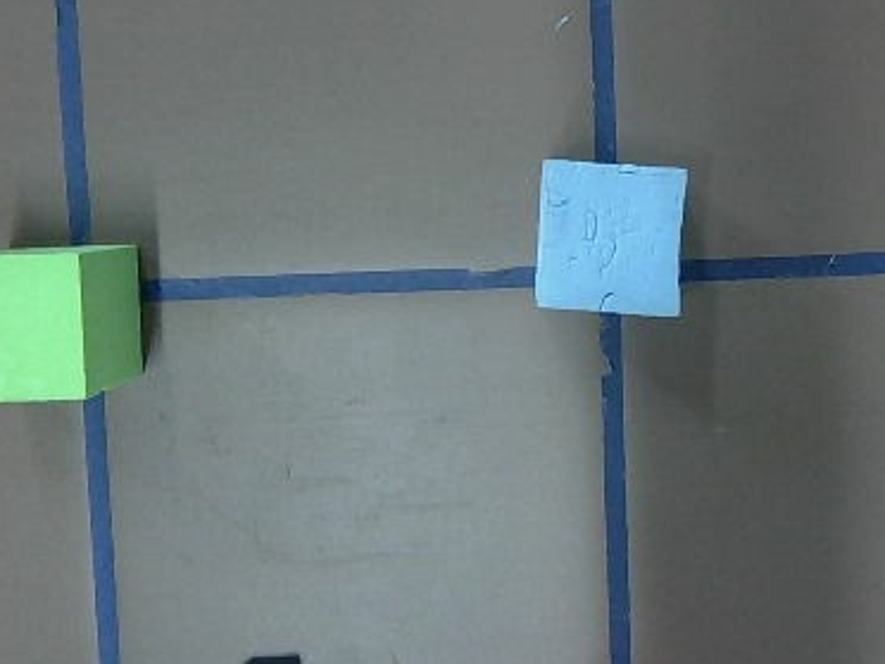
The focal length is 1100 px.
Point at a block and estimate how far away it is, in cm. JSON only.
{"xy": [32, 322], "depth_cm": 45.7}
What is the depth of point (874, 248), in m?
0.501
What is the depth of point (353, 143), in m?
0.502
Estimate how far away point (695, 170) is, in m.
0.500
